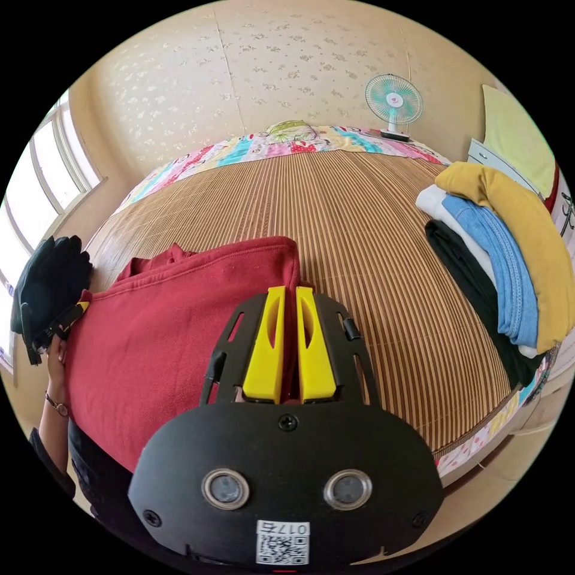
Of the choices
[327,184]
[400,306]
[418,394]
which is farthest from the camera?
[327,184]

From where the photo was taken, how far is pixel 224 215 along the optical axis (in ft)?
1.156

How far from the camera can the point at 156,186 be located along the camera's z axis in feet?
2.212

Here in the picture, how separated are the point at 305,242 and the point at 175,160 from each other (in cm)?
164.3

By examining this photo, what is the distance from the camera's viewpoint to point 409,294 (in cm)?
19.7

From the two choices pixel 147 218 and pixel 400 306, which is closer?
pixel 400 306

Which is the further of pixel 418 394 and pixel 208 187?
pixel 208 187

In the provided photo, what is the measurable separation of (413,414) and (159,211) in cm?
79.9

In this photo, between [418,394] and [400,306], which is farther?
[400,306]

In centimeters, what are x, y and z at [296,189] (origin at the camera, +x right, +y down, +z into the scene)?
(1.8, -25.4, 36.7)

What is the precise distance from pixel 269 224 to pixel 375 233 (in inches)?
7.77

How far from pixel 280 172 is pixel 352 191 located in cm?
24.7

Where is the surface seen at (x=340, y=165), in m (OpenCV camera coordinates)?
(0.165, -0.407, 0.432)

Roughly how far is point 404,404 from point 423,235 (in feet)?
0.962

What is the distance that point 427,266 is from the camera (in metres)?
0.215

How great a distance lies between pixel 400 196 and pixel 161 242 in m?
0.604

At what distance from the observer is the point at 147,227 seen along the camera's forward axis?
1.340 feet

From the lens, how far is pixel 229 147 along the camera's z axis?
808 mm

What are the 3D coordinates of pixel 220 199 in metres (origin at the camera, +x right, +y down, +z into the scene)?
(-0.186, -0.256, 0.398)

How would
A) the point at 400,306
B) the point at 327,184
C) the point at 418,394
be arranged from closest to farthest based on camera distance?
the point at 418,394
the point at 400,306
the point at 327,184

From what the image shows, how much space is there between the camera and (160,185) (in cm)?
66.3

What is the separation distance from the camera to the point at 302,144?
2.062 feet

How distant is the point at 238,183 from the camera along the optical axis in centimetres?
44.5
